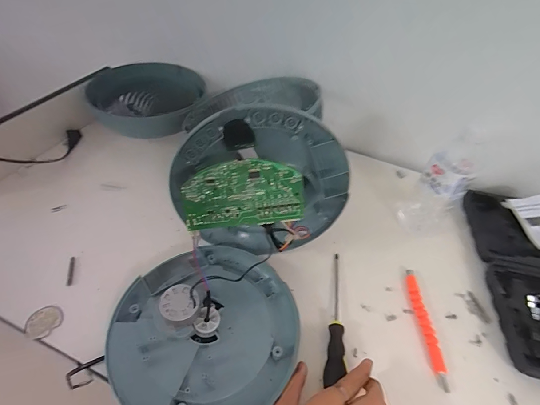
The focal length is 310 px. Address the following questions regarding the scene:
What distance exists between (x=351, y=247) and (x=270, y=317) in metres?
0.193

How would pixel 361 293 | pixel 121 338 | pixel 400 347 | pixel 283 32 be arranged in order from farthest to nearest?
pixel 283 32
pixel 361 293
pixel 400 347
pixel 121 338

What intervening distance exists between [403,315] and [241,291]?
0.792 ft

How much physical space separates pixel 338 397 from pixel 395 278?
22.9 cm

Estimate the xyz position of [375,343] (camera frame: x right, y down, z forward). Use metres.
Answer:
(0.146, 0.195, 0.432)

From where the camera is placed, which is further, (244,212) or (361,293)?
(361,293)

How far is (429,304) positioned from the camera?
472 millimetres

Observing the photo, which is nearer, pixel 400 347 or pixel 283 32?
pixel 400 347

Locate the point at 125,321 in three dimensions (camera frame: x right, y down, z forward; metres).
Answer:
(-0.189, 0.155, 0.400)

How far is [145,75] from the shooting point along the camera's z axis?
0.743 metres

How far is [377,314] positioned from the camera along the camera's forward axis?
0.460 metres

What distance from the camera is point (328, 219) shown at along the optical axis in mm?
477

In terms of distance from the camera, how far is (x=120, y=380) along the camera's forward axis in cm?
34.7

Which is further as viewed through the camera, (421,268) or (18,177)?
(18,177)

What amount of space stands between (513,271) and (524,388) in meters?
0.174

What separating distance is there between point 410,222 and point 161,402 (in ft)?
1.567

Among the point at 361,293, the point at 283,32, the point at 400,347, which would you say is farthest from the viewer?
the point at 283,32

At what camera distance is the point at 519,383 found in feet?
1.336

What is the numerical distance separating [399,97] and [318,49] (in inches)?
8.13

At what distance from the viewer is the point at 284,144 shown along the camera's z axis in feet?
1.325

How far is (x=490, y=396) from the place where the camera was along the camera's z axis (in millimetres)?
392

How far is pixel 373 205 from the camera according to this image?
0.600 metres

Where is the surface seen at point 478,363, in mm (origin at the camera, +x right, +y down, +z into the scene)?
(281, 217, 420)
